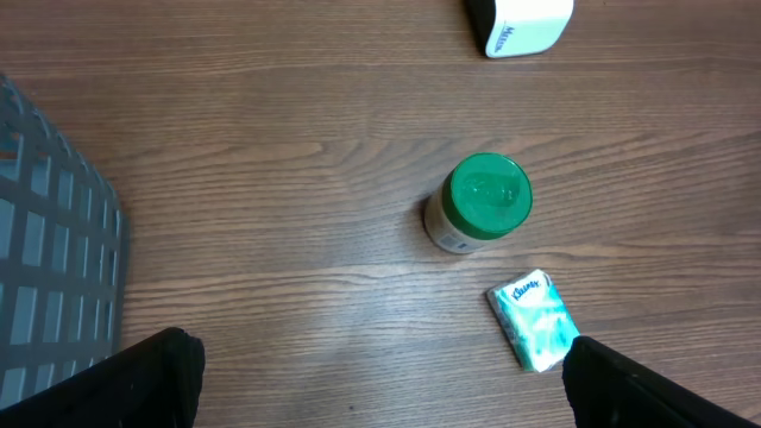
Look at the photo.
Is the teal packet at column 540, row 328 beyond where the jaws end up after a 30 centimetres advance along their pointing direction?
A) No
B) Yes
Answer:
A
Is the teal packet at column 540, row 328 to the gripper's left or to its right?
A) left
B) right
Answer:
B
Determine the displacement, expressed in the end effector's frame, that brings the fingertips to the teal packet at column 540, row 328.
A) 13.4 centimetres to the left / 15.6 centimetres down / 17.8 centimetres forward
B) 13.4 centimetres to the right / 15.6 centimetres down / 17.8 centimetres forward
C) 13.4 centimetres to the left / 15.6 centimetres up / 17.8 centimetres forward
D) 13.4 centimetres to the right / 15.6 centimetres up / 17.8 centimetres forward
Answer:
B
